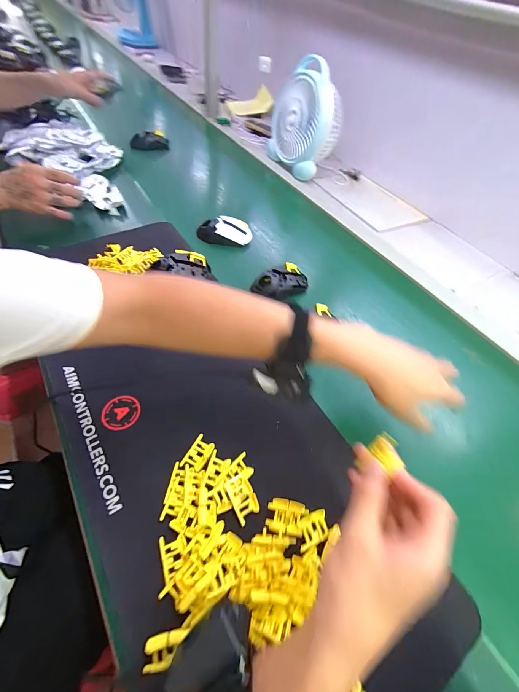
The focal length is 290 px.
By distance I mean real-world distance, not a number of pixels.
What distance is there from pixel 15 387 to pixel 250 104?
143.7 centimetres

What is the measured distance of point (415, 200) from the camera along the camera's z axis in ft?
3.347

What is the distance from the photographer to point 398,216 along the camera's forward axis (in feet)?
2.817

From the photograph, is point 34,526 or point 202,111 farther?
point 202,111

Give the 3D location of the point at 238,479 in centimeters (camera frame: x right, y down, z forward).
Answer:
(-2.4, 15.6, 34.1)

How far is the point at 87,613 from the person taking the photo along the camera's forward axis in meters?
0.382

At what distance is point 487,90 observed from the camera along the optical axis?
762 mm

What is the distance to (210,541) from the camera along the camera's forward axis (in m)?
0.293

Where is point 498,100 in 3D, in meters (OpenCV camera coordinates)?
(0.621, -0.638, 0.760)

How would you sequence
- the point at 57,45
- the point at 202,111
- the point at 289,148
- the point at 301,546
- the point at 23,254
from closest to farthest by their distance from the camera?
the point at 23,254 → the point at 301,546 → the point at 289,148 → the point at 202,111 → the point at 57,45

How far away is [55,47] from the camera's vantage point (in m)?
1.315

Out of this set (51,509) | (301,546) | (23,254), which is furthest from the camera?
(51,509)

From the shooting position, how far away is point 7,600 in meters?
0.337

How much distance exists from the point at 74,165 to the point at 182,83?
35.69 inches

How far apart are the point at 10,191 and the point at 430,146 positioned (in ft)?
3.739

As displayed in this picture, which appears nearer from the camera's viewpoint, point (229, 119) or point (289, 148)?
point (289, 148)

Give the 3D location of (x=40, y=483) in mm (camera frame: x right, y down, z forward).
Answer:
(-326, 205, 436)

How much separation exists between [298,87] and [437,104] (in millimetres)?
428

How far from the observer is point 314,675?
0.179 metres

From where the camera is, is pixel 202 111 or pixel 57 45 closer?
pixel 202 111

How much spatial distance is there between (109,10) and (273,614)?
8.855ft

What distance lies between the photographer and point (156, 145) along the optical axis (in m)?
0.937

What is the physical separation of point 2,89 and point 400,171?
46.92 inches
